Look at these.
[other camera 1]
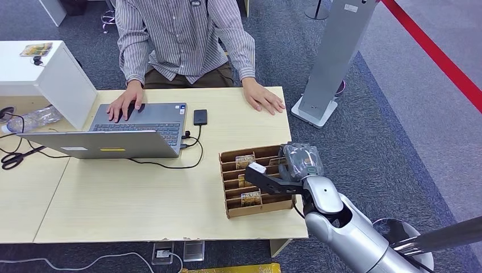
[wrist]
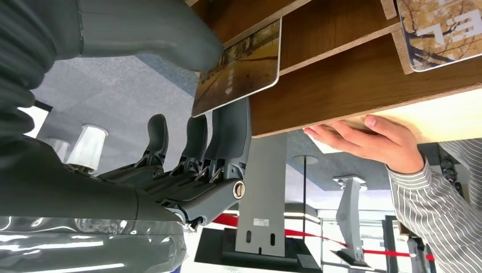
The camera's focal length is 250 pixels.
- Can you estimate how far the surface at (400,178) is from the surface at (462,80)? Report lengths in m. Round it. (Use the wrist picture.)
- 0.41 meters
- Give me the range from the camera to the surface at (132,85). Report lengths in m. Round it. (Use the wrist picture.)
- 1.61 meters
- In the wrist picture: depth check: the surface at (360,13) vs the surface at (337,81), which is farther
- the surface at (337,81)
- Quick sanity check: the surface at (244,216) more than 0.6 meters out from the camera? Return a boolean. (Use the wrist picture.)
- true
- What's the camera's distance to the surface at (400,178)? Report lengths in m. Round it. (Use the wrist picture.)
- 0.43 meters
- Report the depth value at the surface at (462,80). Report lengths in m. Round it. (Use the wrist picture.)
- 0.09 meters
